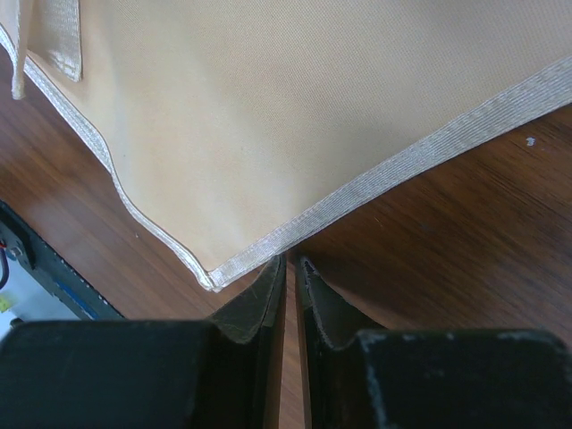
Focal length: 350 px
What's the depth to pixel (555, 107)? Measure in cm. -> 7.7
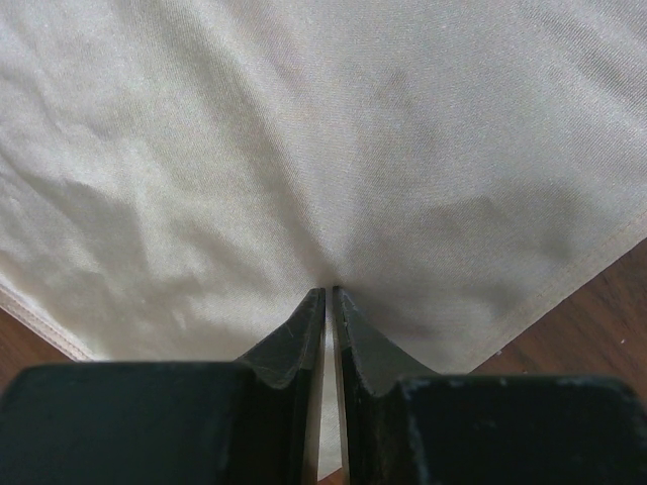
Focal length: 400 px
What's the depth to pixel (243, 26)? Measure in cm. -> 12.2
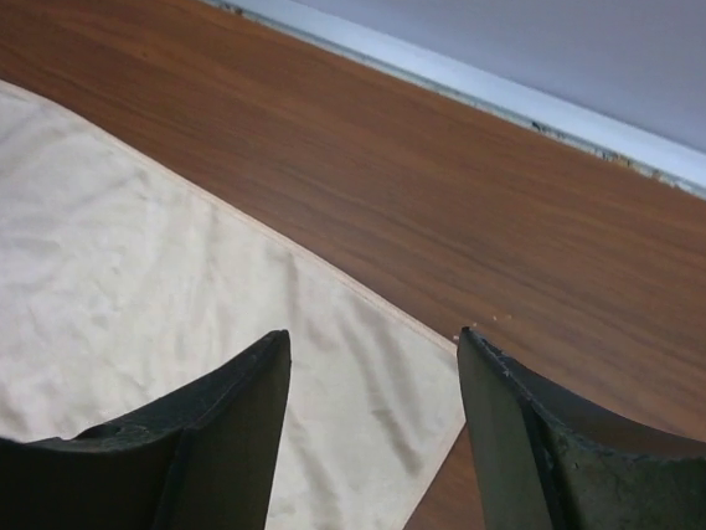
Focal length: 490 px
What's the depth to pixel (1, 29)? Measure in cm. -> 45.9
